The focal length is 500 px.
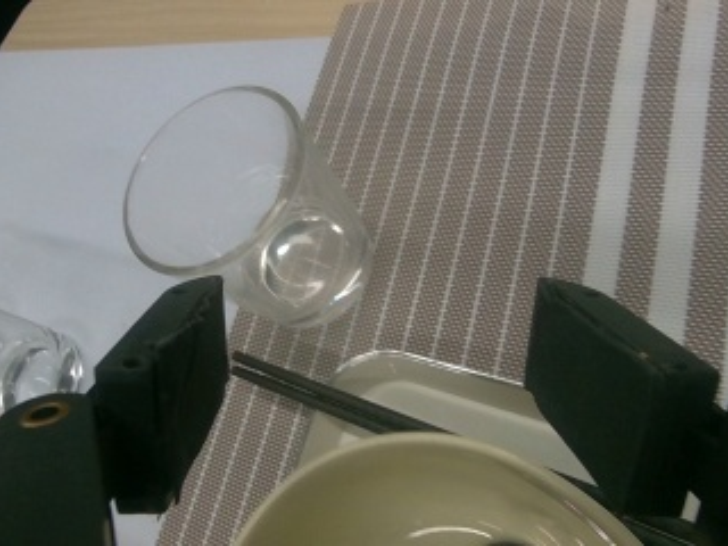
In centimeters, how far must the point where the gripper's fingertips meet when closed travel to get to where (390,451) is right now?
4.7

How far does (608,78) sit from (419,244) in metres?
0.109

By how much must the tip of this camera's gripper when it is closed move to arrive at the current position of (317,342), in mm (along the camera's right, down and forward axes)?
(-23, 25, 111)

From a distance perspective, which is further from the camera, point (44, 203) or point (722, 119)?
point (44, 203)

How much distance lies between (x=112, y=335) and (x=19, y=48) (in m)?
0.390

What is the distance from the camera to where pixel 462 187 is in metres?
0.226

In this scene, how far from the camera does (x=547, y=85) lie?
0.230 m

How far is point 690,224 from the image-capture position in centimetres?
18.9

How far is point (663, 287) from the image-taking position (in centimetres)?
18.4

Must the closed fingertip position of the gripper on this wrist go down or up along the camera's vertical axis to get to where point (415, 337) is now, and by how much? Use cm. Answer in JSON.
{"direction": "down", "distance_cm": 2.1}

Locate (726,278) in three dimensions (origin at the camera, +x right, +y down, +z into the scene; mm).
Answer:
(125, 2, 179)

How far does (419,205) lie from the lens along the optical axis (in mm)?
231

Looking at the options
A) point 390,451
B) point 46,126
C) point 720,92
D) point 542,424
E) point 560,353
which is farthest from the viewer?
point 46,126

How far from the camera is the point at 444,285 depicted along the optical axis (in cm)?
21.2

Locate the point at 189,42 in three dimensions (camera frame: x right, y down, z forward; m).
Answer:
(-0.127, -0.168, 0.350)

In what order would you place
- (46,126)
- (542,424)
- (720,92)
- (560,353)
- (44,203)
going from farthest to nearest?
1. (46,126)
2. (44,203)
3. (720,92)
4. (542,424)
5. (560,353)

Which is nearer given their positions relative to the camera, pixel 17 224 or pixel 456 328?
pixel 456 328

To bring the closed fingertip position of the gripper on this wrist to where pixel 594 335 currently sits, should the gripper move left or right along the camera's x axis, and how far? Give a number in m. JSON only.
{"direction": "right", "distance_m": 0.035}

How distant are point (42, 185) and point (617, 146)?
0.365 metres

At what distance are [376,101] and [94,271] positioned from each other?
196 mm

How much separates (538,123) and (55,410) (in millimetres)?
217

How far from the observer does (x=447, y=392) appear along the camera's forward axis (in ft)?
0.641

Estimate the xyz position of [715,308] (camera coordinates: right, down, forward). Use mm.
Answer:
(120, 12, 177)

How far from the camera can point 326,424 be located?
0.682 feet

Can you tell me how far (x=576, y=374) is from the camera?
8.5 cm

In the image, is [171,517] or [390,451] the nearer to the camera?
[390,451]

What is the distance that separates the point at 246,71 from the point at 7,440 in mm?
293
